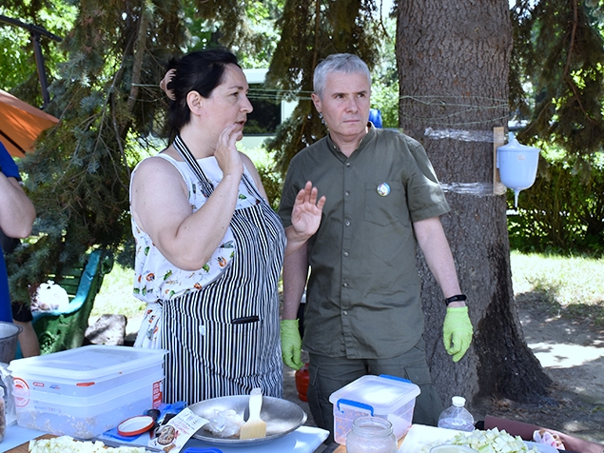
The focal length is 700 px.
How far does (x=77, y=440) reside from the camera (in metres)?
1.74

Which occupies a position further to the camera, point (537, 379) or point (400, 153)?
point (537, 379)

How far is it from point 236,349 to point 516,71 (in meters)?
4.37

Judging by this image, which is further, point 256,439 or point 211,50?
point 211,50

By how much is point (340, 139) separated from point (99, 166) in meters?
1.55

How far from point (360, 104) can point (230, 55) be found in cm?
58

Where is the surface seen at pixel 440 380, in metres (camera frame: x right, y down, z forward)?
(0.80, 0.89, 4.11)

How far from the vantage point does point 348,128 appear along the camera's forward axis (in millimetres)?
2593

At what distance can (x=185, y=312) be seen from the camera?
2155mm

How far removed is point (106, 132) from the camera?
3.70 metres

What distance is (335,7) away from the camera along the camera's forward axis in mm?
5020

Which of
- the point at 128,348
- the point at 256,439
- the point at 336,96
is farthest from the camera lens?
the point at 336,96

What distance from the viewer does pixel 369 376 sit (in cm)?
208

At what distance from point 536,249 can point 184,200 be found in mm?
8932

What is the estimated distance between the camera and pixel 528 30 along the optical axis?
5704 millimetres

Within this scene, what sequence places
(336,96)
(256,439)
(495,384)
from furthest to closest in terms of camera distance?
(495,384) > (336,96) > (256,439)

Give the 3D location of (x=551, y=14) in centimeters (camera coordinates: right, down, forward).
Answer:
(192, -164, 550)

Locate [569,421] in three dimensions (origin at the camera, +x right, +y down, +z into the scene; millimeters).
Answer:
(1615, 1177, 4362)

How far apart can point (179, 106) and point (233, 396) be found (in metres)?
0.93

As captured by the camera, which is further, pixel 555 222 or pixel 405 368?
pixel 555 222

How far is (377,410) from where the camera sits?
71.1 inches

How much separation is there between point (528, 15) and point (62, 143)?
3.85 m

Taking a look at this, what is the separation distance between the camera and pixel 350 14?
16.8 feet
